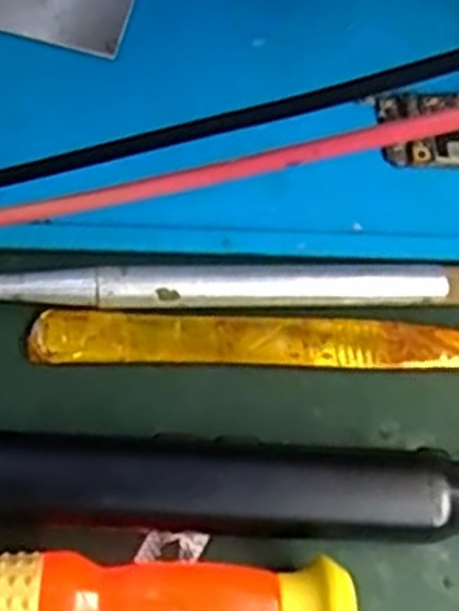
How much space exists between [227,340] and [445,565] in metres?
0.060

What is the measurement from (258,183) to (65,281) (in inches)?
1.93

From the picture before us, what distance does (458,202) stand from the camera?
0.712 ft

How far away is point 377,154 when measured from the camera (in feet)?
0.708

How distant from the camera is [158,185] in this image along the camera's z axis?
0.163 metres

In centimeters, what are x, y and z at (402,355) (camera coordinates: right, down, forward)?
(3.6, 1.0, 20.1)

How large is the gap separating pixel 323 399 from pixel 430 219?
0.050 m

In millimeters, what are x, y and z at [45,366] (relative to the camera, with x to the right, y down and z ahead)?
(-38, 13, 190)

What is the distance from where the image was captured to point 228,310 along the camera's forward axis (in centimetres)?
19.8

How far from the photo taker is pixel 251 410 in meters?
0.195

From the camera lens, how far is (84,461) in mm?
176

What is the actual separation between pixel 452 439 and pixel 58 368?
82 mm

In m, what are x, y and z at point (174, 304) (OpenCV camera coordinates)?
(-0.012, 0.000, 0.195)

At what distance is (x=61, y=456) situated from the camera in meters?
0.175

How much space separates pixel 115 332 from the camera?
195mm

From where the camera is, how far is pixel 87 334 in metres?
0.194

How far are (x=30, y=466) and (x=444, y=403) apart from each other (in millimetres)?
86

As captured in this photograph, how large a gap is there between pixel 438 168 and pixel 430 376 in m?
0.050
